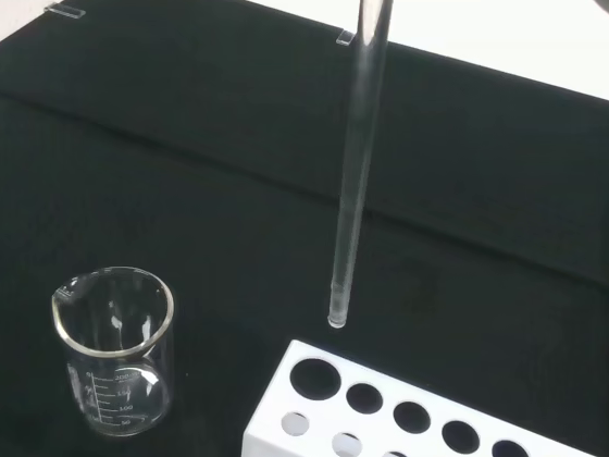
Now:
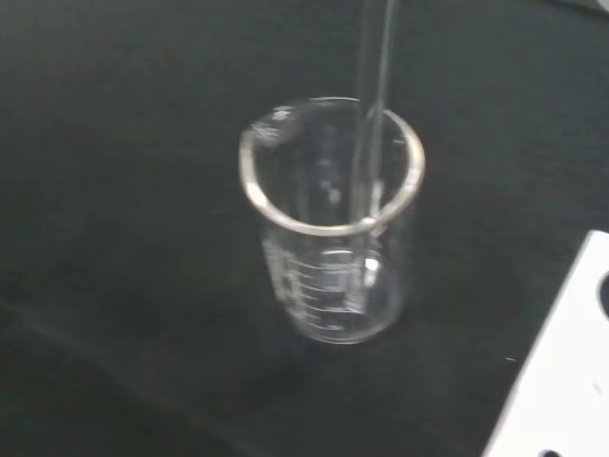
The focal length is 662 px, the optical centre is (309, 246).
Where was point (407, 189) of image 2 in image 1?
[167, 322]
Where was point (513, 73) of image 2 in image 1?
[246, 233]
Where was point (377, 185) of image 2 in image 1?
[148, 321]
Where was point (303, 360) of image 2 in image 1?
[101, 451]
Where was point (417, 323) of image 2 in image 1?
[183, 414]
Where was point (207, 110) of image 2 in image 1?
[13, 268]
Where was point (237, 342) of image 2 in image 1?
[48, 444]
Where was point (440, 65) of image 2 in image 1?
[195, 228]
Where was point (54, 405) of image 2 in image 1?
out of view
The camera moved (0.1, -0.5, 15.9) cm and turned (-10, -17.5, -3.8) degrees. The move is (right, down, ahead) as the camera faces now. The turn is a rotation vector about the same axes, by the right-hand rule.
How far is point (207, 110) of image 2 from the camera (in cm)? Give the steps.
Match in image 1: (13, 268)
Lens distortion: small
Without the rotation = (13, 268) rotated by (10, 17.5, 3.8) degrees = (234, 142)
Shift in y = 142 - 110 = 32 px
Pixels from centre = 142 - 246 = -104 px
Depth = (focal length · move down - pixels from centre · move ahead) / shift = (662 · (-0.5) - (-104) · 15.9) / 32 = (-331 - (-1653.6)) / 32 = 1322.6 / 32 = 41.3 cm
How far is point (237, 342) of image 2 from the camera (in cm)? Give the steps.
Match in image 1: (48, 444)
Lens distortion: small
Without the rotation = (48, 444) rotated by (10, 17.5, 3.8) degrees = (260, 304)
Shift in y = 304 - 342 = -38 px
Pixels from centre = 304 - 246 = 58 px
Depth = (focal length · move down - pixels from centre · move ahead) / shift = (662 · (-0.5) - 58 · 15.9) / (-38) = (-331 - 922.2) / (-38) = -1253.2 / (-38) = 33.0 cm
